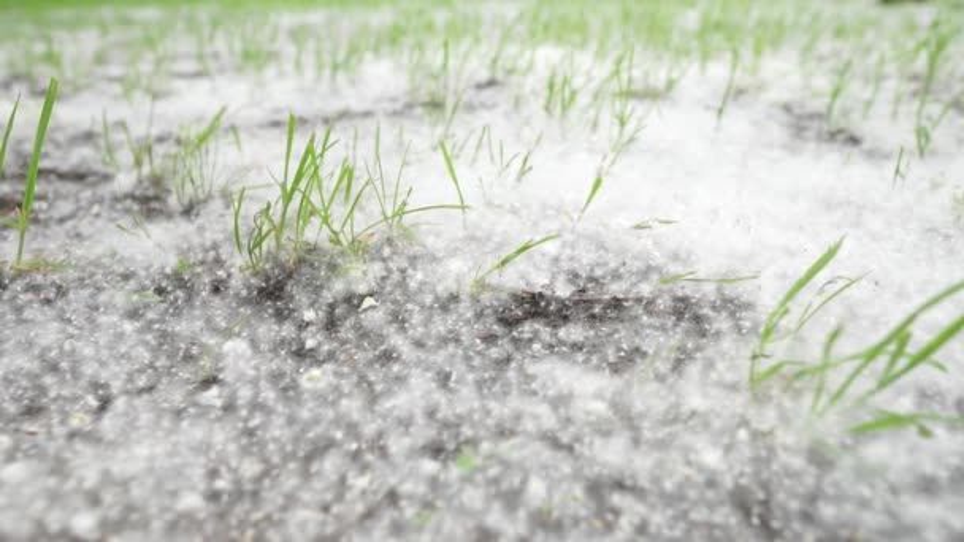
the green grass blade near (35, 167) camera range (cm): 30
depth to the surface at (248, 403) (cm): 28
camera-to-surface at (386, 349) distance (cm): 30
